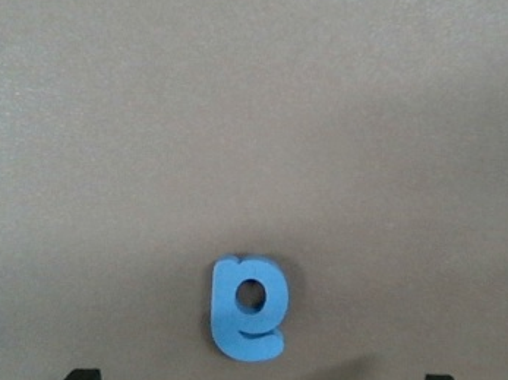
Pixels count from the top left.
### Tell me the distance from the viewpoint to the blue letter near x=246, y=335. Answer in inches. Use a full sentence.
The z-distance from the camera to the blue letter near x=246, y=335 is 7.0 inches.

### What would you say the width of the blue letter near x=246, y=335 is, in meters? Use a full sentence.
A gripper closing on the blue letter near x=246, y=335 needs an opening of about 0.023 meters.

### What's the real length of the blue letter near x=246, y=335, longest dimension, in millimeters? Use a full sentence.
Tip to tip, the blue letter near x=246, y=335 measures about 34 millimeters.

